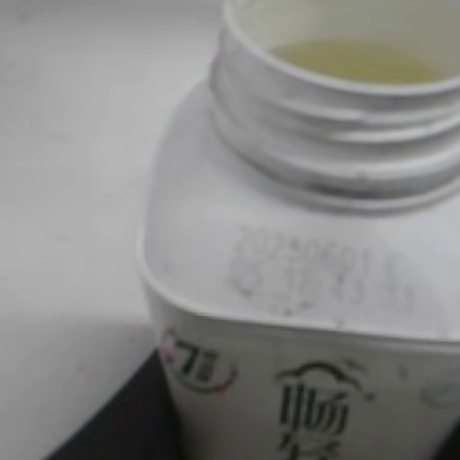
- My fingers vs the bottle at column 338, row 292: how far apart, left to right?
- 0.2 centimetres right.
